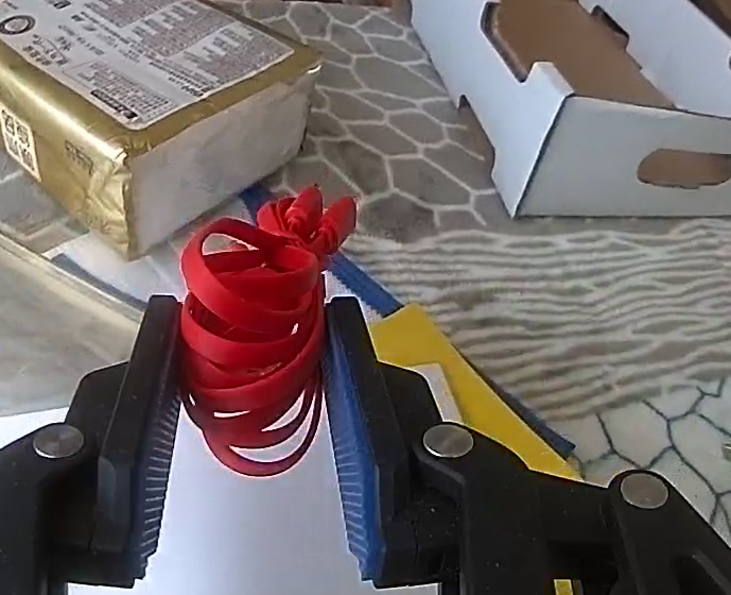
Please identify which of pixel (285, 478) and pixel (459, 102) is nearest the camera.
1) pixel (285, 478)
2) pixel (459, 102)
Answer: 1)
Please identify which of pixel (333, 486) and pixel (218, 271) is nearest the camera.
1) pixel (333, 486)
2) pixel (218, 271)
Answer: 2)
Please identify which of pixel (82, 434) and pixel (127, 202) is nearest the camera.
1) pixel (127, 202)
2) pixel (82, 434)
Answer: 2)
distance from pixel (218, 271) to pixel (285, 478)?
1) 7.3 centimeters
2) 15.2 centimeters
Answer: 1)
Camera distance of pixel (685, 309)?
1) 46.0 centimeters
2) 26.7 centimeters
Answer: 2)
